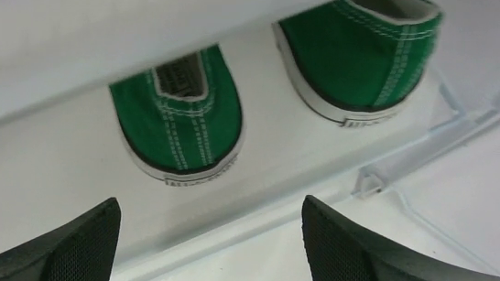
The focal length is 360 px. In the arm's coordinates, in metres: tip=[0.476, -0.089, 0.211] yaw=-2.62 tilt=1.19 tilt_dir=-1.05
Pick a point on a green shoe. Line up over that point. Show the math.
Green shoe: at (356, 52)
Going straight down, the gripper lands at: (208, 220)
Error right in the picture ≈ 0.065 m
Error up in the picture ≈ 0.065 m
Picture right, in the arm's axes = (cos(yaw), sin(yaw)) = (cos(-2.62), sin(-2.62)) = (-0.867, -0.498)
Picture up, in the arm's axes = (-sin(yaw), cos(yaw)) = (0.498, -0.867)
Move = error right * picture right + error up * picture up = 0.065 * (-0.867, -0.498) + 0.065 * (0.498, -0.867) = (-0.024, -0.089) m
Target = tip + move = (0.476, -0.089) + (-0.024, -0.089) = (0.452, -0.178) m
Length of the move = sqrt((-0.024)^2 + (-0.089)^2) = 0.092 m
Already lined up (within 0.02 m)? 0.092 >= 0.02, so no
